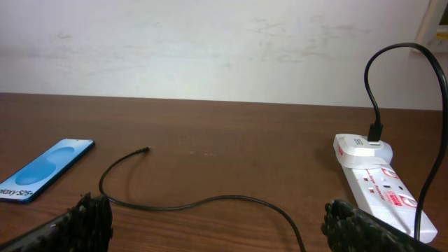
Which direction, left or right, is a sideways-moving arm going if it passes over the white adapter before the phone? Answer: left
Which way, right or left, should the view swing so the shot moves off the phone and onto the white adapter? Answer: right
